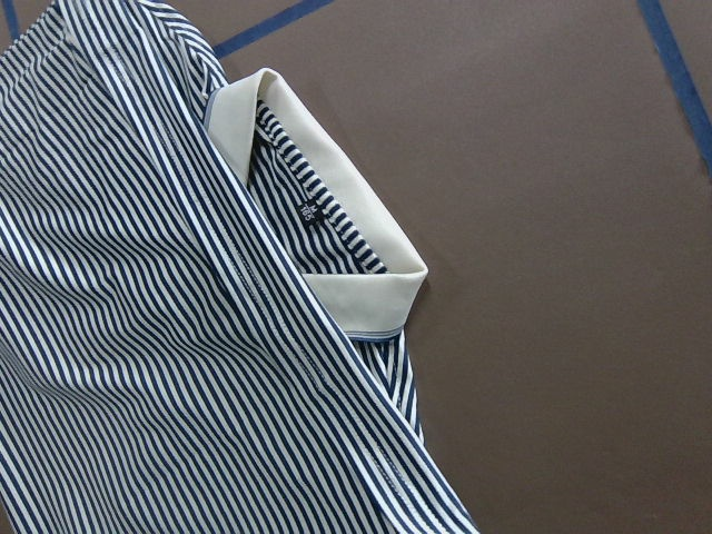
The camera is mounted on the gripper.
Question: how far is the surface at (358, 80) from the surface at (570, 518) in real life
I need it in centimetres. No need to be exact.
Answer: Close to 28 cm.

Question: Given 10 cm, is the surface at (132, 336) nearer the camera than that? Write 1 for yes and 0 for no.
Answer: 0

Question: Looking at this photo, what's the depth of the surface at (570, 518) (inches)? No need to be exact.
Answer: Roughly 11 in.

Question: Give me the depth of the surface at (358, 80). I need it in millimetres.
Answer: The depth is 316 mm.

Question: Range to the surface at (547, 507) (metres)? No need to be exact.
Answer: Somewhere near 0.28 m.

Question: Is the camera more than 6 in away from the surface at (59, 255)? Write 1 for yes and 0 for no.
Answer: 1

